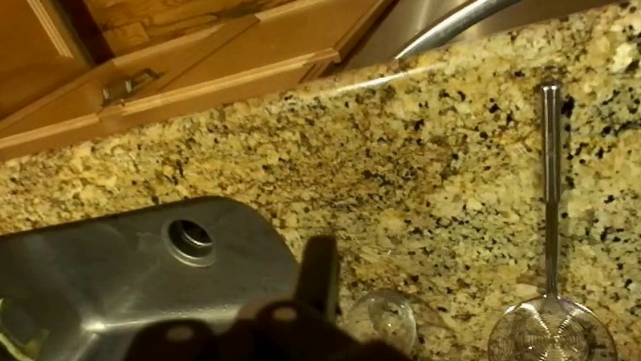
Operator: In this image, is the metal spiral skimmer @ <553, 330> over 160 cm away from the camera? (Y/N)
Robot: N
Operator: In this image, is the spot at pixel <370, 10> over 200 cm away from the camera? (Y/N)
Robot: N
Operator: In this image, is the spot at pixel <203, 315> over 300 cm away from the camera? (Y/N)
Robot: N
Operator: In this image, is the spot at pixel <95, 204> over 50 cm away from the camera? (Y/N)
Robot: Y
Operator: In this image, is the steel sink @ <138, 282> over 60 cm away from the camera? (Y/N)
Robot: Y
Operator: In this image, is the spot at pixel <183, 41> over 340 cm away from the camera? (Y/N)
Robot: N
